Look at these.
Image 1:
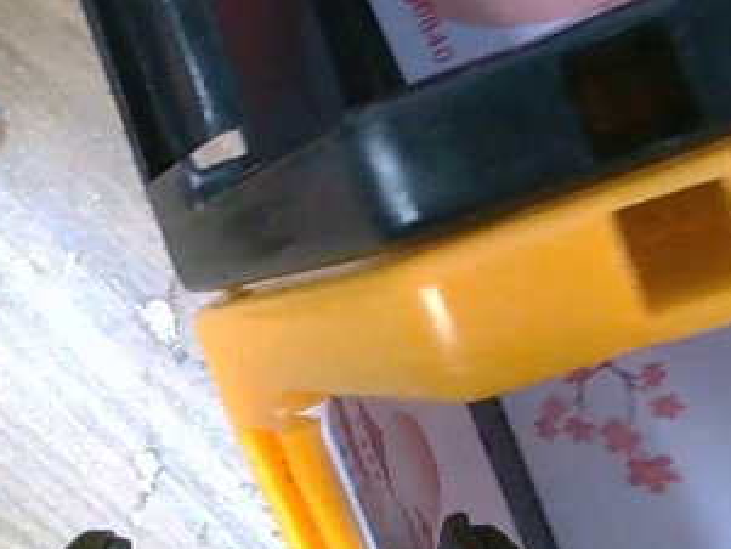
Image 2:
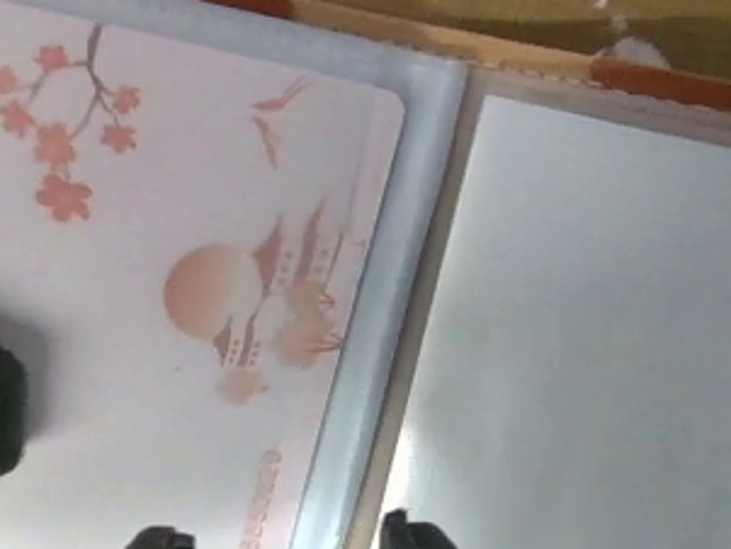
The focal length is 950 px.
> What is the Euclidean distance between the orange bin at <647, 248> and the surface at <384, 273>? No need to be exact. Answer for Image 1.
~18mm.
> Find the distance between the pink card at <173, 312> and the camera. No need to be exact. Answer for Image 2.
~116mm.
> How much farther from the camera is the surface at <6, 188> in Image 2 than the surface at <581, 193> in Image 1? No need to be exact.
42mm.
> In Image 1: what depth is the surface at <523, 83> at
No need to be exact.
~62mm.
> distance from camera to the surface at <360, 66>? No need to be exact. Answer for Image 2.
~108mm.
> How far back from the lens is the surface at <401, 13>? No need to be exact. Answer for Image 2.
~126mm.
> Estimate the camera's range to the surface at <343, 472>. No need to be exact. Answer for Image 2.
~125mm.
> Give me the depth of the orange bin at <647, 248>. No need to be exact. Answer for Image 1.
~63mm.
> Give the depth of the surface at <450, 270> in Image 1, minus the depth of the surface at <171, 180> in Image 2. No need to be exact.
-47mm.
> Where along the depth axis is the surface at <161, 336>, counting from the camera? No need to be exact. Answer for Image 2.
~117mm.
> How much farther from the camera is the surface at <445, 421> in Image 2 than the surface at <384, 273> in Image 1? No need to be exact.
41mm.
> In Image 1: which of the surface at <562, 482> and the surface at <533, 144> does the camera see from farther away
The surface at <562, 482>.
